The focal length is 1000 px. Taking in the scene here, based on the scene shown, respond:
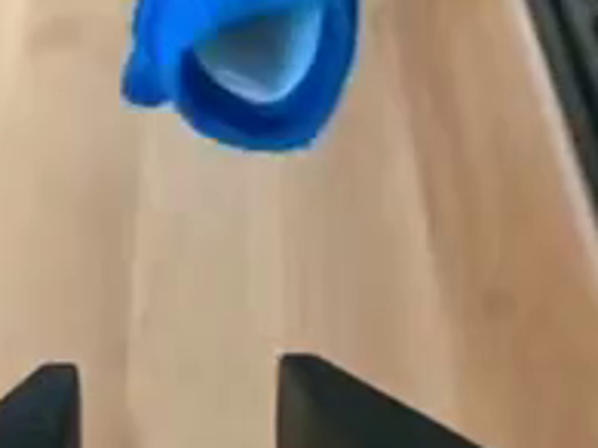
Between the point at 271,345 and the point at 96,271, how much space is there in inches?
2.14

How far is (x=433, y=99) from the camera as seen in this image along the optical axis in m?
0.36

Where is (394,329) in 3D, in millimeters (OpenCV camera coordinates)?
(25, 30, 290)

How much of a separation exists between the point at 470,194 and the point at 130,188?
107 millimetres

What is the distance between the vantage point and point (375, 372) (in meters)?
0.28

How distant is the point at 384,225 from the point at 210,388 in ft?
0.27

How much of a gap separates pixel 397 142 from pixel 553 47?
0.08m

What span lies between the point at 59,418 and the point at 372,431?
2.7 centimetres

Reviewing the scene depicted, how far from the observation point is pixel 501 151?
1.134ft

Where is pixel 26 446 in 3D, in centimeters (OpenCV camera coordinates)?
(-2.2, 1.8, 7.8)

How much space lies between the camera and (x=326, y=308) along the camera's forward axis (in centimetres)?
29.1

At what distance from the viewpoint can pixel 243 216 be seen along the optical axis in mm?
309

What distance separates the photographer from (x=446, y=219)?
12.65 inches

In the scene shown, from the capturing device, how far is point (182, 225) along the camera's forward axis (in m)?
0.30

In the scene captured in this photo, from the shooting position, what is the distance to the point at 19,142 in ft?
1.03

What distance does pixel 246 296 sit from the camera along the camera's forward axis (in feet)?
0.95

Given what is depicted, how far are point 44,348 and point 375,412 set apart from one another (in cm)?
18.9

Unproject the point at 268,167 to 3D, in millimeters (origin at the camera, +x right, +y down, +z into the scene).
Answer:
(-11, -18, 324)

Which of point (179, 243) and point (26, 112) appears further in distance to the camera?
point (26, 112)
